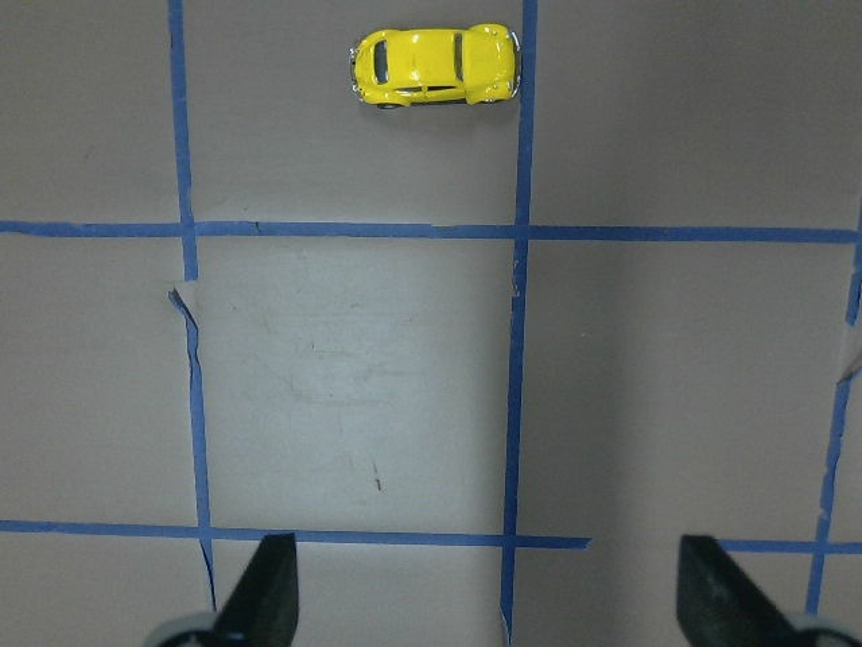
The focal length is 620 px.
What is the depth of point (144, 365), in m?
0.475
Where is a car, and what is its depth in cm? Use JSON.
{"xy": [402, 68], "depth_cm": 40.0}
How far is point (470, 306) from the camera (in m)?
0.460
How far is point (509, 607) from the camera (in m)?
0.503
